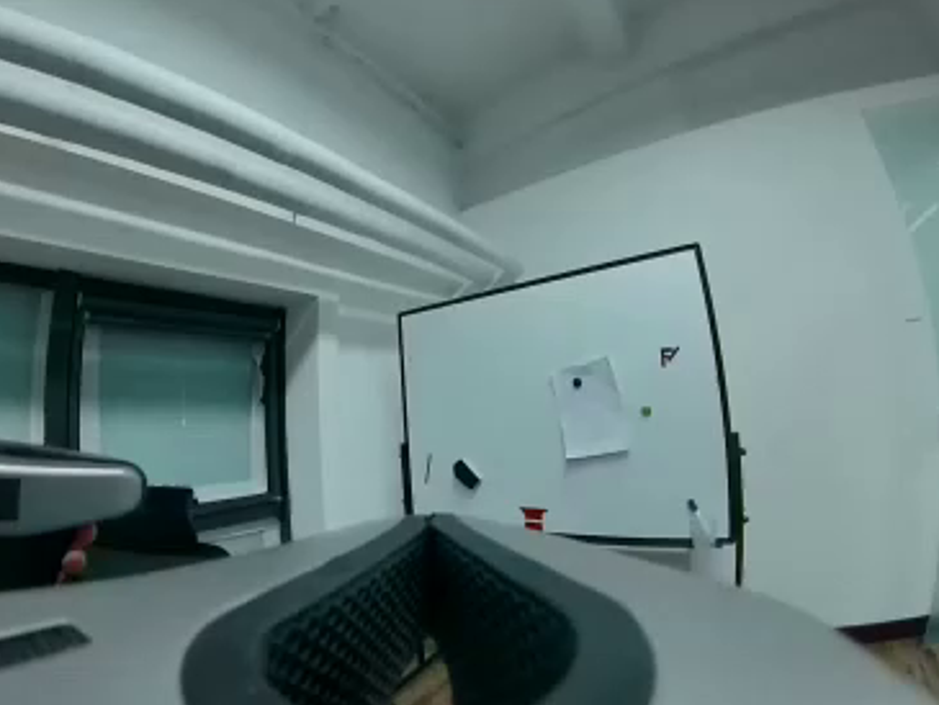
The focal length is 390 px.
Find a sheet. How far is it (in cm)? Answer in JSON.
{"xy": [595, 407], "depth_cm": 119.2}
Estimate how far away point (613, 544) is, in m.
1.078
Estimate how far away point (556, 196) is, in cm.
212.0
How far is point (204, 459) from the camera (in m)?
1.431
